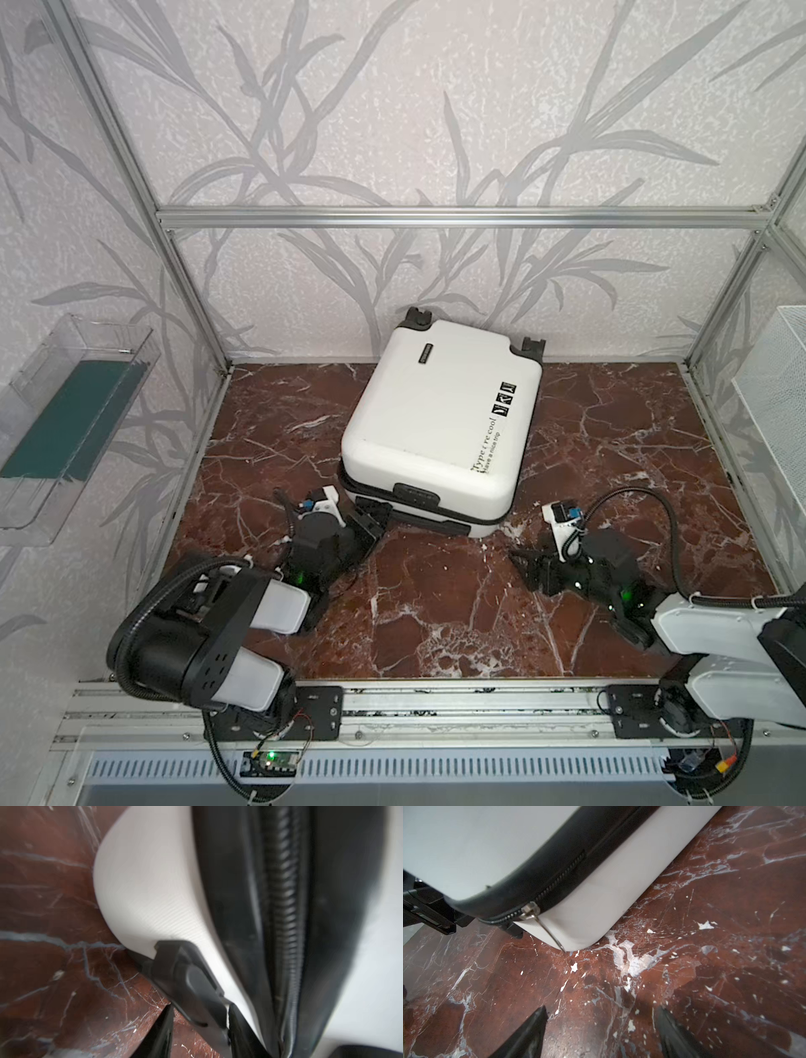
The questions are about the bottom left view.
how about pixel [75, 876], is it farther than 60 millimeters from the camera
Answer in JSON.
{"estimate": true}
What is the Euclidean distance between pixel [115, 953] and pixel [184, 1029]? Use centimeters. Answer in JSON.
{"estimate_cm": 12.3}
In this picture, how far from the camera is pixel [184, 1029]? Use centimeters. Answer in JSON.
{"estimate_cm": 17.0}
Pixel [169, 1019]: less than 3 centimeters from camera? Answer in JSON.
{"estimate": false}
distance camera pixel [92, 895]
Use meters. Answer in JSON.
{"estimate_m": 0.092}
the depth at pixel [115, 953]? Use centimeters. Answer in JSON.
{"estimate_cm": 10.3}
